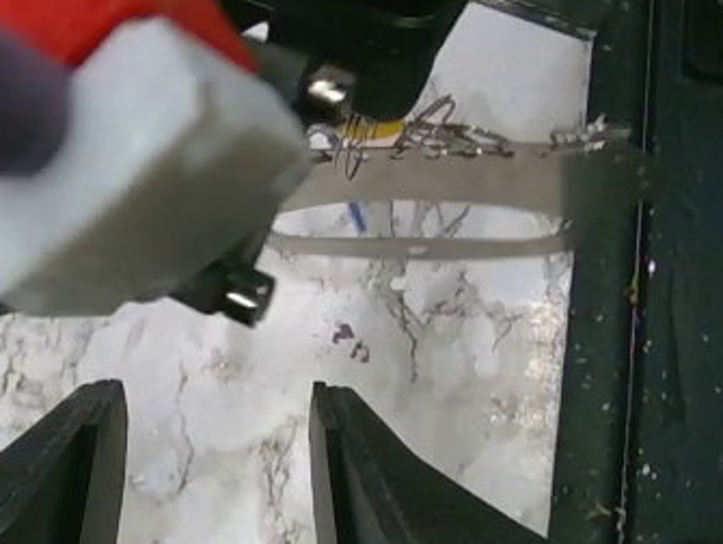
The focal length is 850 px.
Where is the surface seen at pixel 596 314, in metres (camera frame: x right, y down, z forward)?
(0.100, 0.018, 0.378)

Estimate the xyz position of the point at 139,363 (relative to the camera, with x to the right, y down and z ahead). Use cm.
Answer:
(-9.7, 4.0, 35.9)

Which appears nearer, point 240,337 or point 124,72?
point 124,72

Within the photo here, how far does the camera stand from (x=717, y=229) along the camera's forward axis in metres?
0.392

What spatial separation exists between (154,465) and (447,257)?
15.6cm

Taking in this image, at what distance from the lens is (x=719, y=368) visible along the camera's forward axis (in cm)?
37.0

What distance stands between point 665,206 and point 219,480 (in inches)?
9.10

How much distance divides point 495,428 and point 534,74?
0.563 feet

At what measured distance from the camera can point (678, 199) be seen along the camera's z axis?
39.7 cm

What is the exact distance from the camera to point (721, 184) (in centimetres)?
40.0

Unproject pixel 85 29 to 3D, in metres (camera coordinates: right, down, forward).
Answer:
(-0.016, -0.014, 0.049)

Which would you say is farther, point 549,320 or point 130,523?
point 549,320

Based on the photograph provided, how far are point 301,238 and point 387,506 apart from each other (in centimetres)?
29.5

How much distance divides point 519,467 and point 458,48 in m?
0.201

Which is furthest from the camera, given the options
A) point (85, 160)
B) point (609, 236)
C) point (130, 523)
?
point (609, 236)

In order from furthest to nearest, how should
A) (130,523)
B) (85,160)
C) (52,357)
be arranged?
(52,357), (130,523), (85,160)

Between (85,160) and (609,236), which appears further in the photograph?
(609,236)

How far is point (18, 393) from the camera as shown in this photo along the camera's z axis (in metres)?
0.352

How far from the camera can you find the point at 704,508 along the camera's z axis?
0.350 m

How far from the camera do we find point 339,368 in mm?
362

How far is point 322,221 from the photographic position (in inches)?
15.18

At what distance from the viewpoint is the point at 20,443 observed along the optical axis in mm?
108

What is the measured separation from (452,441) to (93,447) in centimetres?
24.7
